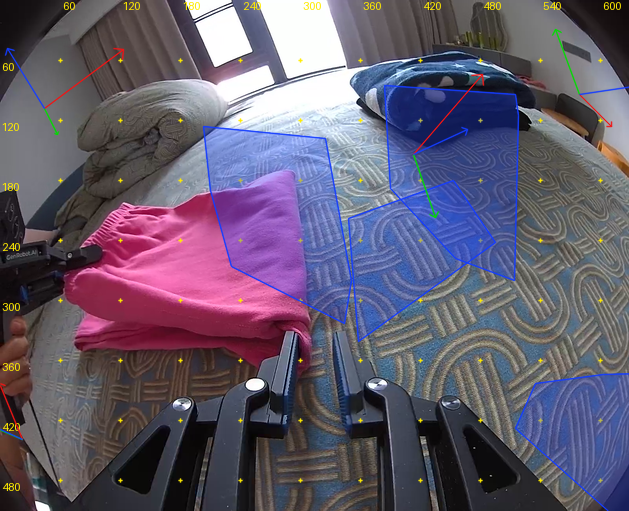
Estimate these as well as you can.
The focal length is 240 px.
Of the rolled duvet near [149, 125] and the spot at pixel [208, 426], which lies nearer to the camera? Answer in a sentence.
It looks like the spot at pixel [208, 426] is nearer.
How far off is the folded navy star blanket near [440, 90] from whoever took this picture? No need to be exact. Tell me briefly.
Approximately 194 mm.
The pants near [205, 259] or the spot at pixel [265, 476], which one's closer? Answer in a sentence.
It looks like the spot at pixel [265, 476] is nearer.
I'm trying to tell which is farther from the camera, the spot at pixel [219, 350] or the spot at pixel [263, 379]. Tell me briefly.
the spot at pixel [219, 350]
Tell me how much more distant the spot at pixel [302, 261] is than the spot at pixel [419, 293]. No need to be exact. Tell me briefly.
About 25 mm.
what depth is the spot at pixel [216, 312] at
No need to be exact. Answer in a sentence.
The spot at pixel [216, 312] sits about 133 mm away.
